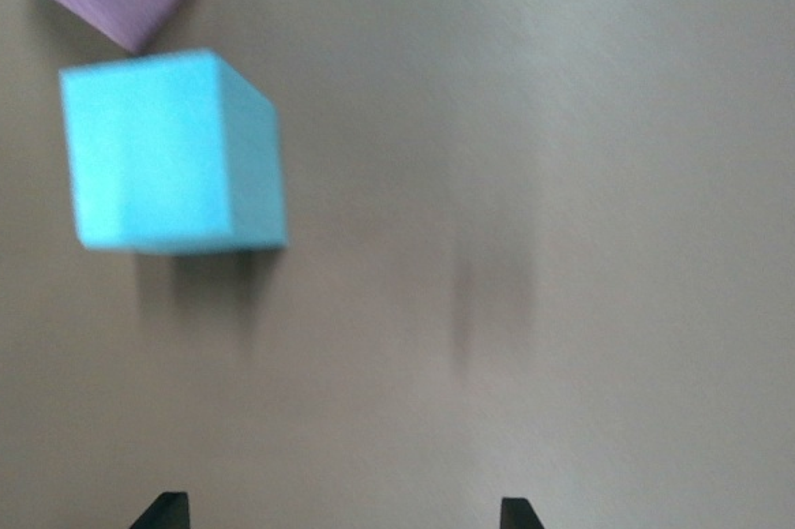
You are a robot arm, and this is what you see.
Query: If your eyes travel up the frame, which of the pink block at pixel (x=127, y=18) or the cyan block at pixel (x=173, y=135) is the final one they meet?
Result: the pink block
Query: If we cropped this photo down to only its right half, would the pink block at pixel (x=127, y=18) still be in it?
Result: no
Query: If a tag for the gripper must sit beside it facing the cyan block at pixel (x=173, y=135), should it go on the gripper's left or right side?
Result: left
